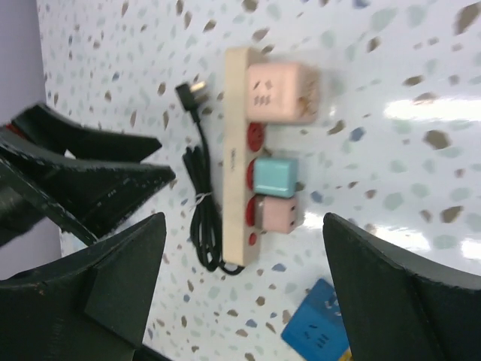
I need to move sideways to line up with the red outlet at pixel (256, 128), and the move is 1.3 cm to the right.
The left/right displacement of the pink cube at pixel (282, 89) relative to the tool tip is 3.5 cm to the right.
From the fingertips, the distance to the teal plug block at pixel (274, 173) comes to 18.2 cm.
From where the picture was taken, the red outlet at pixel (256, 128) is about 33.4 cm away.
